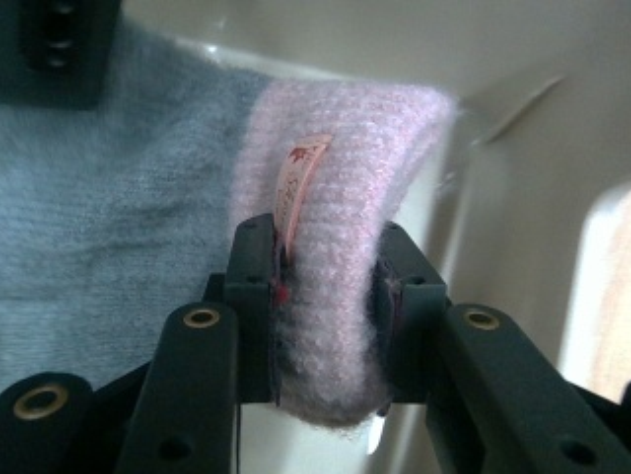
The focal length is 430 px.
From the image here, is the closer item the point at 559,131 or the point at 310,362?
the point at 310,362

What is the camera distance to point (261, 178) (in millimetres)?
128

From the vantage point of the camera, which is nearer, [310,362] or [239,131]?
[310,362]

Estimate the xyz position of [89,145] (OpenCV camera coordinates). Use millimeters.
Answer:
(-89, -36, 160)

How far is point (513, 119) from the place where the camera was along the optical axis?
0.17 m

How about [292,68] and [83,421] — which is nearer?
[83,421]

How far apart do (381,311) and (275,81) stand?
0.334 ft

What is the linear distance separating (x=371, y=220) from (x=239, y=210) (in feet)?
0.18

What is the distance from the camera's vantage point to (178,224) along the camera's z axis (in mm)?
161

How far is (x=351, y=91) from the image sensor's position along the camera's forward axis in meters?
0.12

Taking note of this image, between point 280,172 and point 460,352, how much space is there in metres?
0.07

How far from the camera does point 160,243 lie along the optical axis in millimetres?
160

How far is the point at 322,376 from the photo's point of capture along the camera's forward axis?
0.09m

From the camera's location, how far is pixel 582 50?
17.8 centimetres

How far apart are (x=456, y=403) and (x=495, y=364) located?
12mm

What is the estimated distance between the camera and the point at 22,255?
15.2cm

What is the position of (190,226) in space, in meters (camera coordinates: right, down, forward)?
(-0.049, -0.004, 0.162)

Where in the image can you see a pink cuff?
(351, 259)
